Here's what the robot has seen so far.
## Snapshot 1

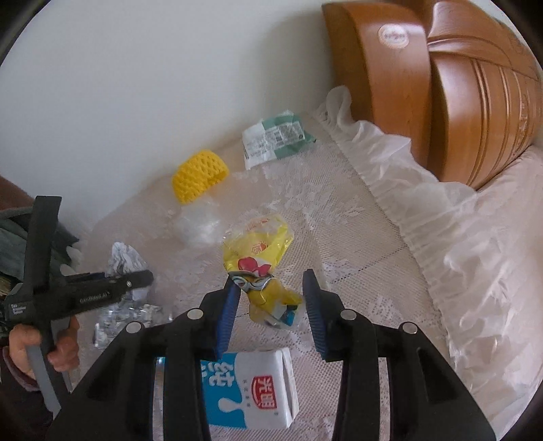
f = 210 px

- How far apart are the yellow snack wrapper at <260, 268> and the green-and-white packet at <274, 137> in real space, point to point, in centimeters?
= 21.2
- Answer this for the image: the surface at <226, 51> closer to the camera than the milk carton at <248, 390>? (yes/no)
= no
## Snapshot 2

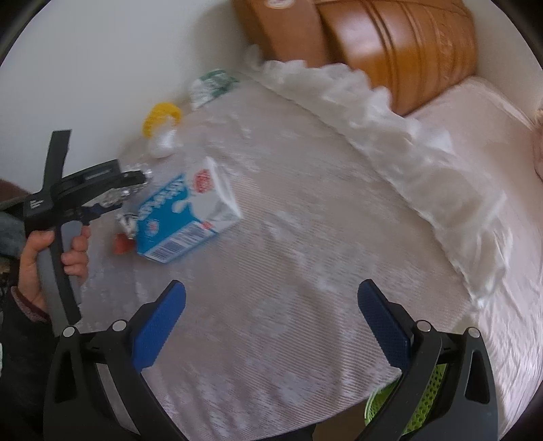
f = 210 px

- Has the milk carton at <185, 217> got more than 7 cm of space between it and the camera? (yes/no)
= yes
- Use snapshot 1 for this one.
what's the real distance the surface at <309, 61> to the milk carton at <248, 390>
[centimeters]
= 40.8
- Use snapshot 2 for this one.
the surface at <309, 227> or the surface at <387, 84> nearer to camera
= surface at <309, 227>
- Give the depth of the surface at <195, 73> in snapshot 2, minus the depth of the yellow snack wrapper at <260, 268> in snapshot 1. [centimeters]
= 24.9
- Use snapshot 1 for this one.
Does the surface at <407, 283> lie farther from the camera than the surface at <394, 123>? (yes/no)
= no
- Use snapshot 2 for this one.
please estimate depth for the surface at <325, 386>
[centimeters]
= 12.1
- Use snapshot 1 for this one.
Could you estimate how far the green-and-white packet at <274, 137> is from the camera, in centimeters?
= 26.9
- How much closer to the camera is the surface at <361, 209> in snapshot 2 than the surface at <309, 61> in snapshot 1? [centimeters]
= 8.7
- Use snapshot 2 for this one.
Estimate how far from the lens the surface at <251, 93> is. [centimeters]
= 30.6
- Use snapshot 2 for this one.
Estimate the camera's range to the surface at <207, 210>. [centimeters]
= 16.8
